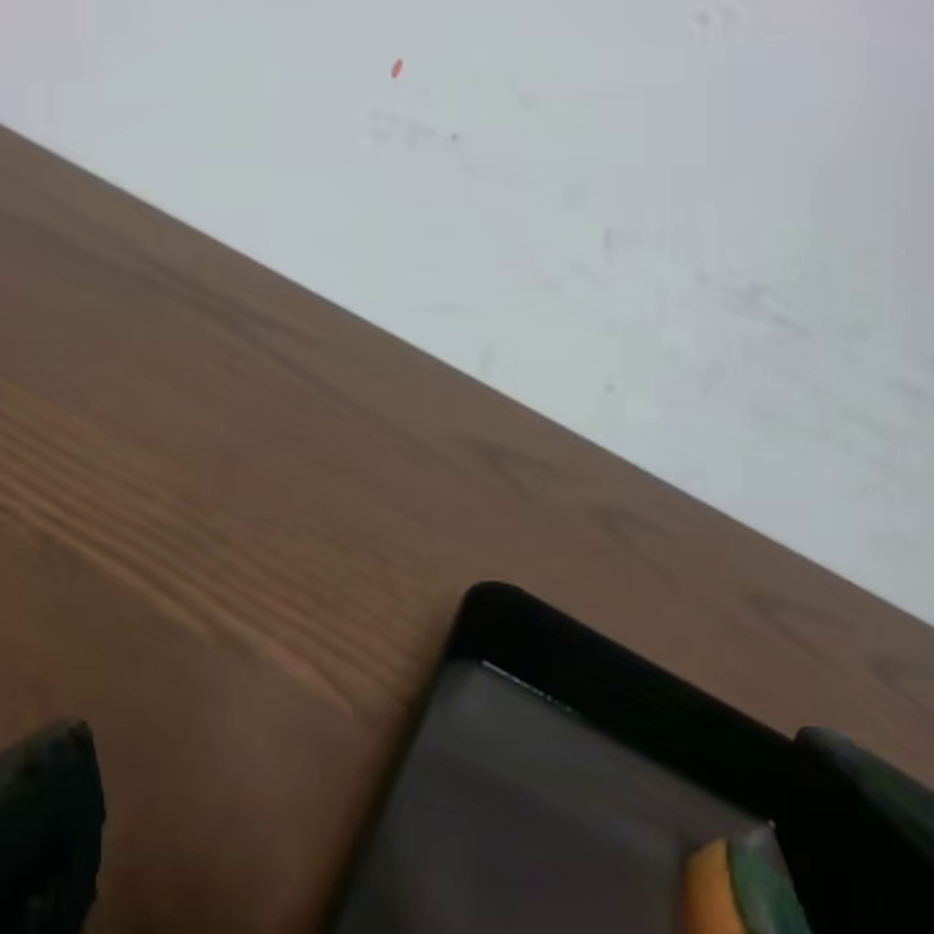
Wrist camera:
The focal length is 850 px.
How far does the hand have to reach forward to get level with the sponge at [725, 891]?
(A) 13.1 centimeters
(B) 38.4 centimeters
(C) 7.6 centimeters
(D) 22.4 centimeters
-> (A) 13.1 centimeters
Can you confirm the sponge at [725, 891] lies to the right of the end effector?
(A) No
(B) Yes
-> (B) Yes
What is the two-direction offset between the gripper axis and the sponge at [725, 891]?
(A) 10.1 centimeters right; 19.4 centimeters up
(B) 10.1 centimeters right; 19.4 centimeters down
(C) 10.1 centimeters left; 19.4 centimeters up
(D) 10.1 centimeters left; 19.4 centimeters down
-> (B) 10.1 centimeters right; 19.4 centimeters down
